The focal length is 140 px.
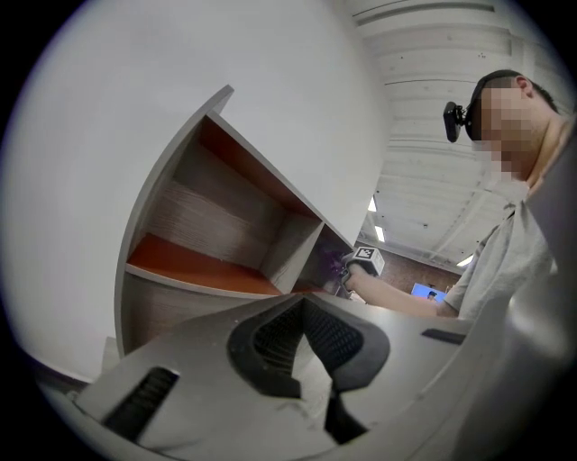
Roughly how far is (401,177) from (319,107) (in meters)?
2.27

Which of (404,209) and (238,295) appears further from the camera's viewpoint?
(404,209)

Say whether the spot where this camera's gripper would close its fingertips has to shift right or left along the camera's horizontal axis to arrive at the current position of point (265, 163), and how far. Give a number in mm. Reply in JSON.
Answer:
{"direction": "left", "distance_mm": 51}

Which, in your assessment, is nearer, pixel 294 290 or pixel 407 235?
pixel 294 290

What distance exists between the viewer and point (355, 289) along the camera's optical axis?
0.36 m

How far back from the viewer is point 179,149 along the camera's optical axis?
0.13 m

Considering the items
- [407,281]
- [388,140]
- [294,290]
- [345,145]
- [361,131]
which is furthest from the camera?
[407,281]

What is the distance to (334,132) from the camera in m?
0.47

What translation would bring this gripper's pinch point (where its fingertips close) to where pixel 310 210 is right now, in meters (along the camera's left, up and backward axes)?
(-0.029, 0.093, -0.186)

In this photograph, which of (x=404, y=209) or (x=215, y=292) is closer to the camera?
(x=215, y=292)

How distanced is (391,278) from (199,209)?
20.870ft

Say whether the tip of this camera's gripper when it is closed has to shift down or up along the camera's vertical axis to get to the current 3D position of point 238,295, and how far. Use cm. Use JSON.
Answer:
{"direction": "down", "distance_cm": 6.8}

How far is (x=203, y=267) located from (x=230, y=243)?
0.10 m

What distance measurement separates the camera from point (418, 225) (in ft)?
8.91

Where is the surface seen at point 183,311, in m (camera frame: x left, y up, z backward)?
(0.287, -0.219, -0.263)

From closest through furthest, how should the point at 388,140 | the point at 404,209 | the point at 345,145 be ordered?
1. the point at 345,145
2. the point at 388,140
3. the point at 404,209

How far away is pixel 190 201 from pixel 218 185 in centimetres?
6.7

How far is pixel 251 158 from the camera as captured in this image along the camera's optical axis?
0.19 metres

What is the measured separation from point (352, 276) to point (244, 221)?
0.35 m

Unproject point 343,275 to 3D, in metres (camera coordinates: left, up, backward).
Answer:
(-0.161, -0.157, -0.416)

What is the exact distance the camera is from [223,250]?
1.017 feet

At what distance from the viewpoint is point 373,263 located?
363mm

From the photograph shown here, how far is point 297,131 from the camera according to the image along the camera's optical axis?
36.1 centimetres

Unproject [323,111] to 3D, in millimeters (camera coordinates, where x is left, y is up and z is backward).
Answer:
(-108, 431, -402)

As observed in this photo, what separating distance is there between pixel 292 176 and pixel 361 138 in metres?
0.56

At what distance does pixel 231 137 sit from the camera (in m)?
0.15

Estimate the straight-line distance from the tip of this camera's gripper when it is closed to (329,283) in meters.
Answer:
0.50
